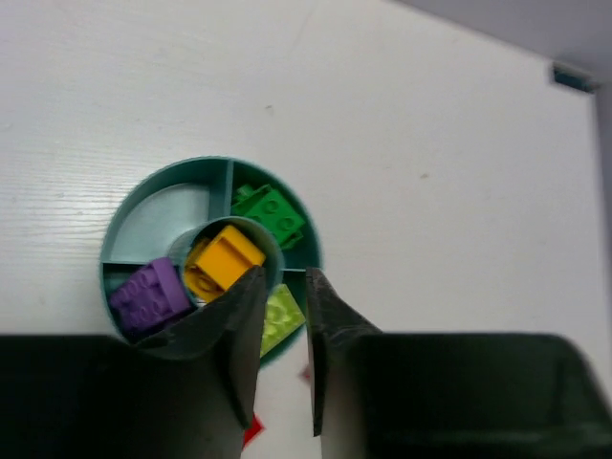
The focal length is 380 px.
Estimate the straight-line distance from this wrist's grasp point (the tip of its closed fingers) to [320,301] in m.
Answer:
0.046

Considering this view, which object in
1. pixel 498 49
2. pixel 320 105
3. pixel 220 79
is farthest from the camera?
pixel 498 49

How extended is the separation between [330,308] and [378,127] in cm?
37.1

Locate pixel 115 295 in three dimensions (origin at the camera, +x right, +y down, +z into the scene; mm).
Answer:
(-109, 37, 221)

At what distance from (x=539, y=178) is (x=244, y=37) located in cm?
46.5

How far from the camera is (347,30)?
0.424 meters

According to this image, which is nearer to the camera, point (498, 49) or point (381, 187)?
point (381, 187)

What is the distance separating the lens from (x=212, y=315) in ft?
0.306

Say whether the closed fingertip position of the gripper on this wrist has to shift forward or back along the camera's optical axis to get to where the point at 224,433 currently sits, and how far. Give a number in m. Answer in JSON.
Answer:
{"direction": "back", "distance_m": 0.067}

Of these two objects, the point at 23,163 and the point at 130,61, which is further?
the point at 130,61

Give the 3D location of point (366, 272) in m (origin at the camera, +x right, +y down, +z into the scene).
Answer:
(0.074, 0.042, 0.408)

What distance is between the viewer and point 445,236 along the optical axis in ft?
1.512

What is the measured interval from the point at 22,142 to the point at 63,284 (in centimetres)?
11.4

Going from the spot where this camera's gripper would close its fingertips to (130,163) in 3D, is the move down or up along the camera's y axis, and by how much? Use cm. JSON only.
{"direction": "up", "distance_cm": 7.6}

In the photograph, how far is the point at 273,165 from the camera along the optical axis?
372 millimetres

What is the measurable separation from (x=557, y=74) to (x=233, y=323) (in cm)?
72.1

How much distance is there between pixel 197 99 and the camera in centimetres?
34.5

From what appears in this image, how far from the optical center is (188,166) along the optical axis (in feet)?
0.848

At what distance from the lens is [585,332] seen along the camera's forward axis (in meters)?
0.566

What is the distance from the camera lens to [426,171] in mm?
458

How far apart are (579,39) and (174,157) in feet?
1.950

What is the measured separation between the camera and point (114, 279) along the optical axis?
0.224 meters

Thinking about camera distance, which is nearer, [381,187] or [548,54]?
[381,187]

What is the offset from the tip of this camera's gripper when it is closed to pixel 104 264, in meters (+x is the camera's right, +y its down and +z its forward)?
(-0.108, 0.002, 0.069)

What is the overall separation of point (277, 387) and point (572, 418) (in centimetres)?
35.3

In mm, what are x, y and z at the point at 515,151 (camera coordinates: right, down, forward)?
(312, -117, 534)

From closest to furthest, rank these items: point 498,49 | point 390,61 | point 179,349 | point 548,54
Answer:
point 179,349 < point 390,61 < point 498,49 < point 548,54
